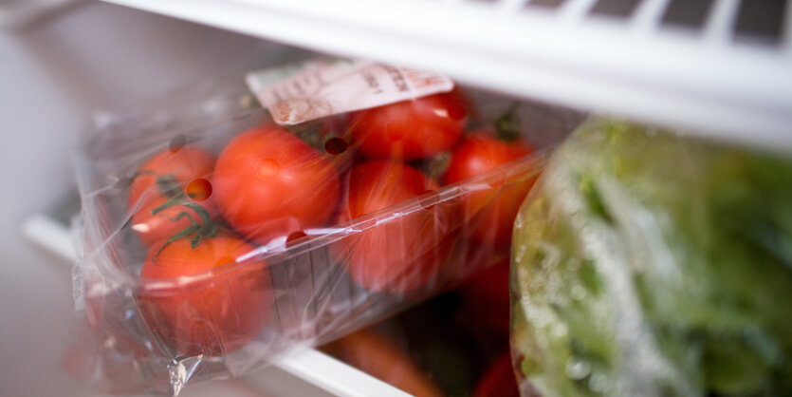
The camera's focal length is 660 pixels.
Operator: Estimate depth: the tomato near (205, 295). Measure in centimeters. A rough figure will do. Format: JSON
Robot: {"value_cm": 25}
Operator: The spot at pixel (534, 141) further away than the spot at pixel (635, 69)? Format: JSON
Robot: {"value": true}
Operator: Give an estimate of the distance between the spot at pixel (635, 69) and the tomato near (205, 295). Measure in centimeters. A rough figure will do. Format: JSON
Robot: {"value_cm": 17}
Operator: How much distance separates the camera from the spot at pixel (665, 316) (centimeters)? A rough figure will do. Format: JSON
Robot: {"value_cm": 20}
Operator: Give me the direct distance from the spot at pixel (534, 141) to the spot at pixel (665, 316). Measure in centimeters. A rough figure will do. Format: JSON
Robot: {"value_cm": 13}
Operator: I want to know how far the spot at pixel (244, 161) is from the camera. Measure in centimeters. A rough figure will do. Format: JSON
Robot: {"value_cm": 28}
